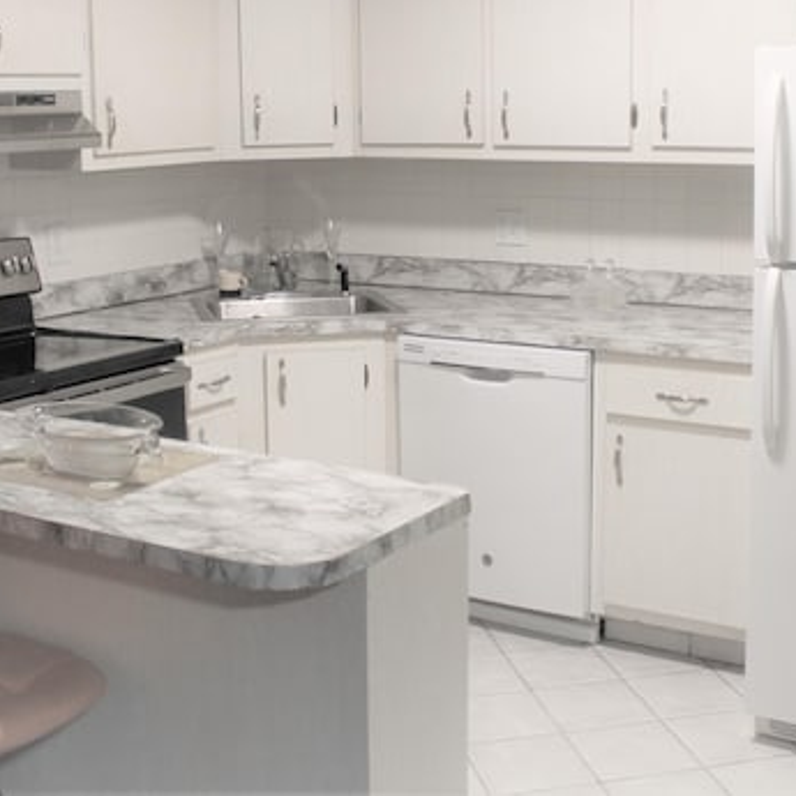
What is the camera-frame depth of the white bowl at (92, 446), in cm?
237.5
